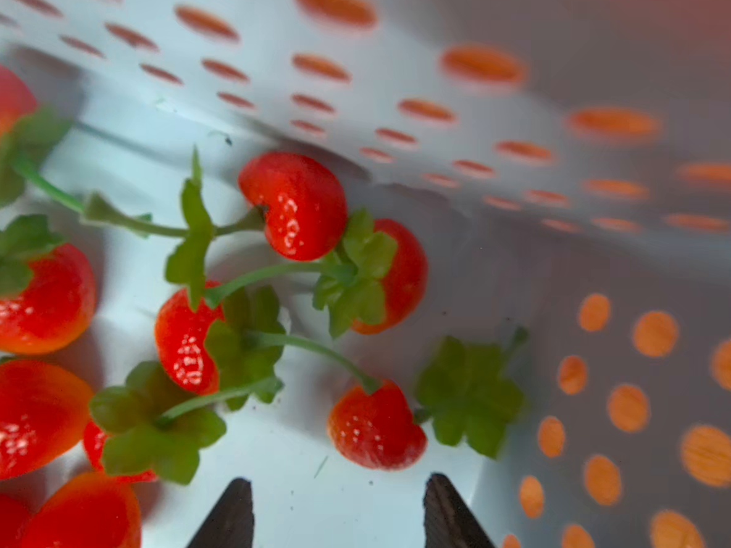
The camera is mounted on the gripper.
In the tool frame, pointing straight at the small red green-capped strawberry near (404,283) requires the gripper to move up.
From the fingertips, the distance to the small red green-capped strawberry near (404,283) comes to 4.9 centimeters.
